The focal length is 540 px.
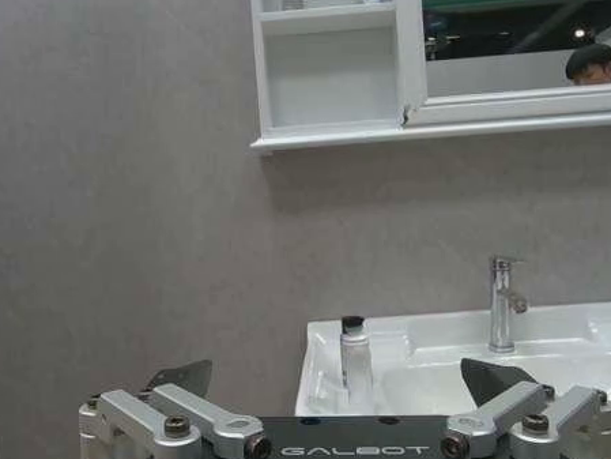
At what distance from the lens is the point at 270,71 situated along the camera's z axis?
113.9 cm

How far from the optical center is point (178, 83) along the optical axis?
3.775 feet

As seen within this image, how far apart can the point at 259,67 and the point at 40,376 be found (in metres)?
0.828

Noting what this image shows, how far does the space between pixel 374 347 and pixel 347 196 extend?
32.2 cm

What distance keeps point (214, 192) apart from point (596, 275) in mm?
841

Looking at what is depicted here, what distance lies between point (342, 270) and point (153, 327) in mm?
434

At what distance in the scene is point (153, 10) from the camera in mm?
1146

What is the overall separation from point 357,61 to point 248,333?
62.5cm

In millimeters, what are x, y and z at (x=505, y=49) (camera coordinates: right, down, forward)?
(388, -349, 1041)

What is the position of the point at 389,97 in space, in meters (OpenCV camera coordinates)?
(0.178, -0.278, 1.136)

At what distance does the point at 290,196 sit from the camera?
3.770ft

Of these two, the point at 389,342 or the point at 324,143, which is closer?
the point at 324,143

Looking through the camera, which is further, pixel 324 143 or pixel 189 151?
pixel 189 151

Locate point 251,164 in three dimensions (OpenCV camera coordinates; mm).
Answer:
(-116, -139, 1149)

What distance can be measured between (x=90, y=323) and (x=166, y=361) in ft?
0.618

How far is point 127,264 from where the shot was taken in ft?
3.829

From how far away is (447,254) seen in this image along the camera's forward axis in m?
1.142

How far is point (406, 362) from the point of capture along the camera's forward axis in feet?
3.437

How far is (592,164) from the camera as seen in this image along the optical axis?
1.125 m

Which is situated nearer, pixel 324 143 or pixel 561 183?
pixel 324 143

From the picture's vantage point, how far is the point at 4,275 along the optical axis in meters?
1.176
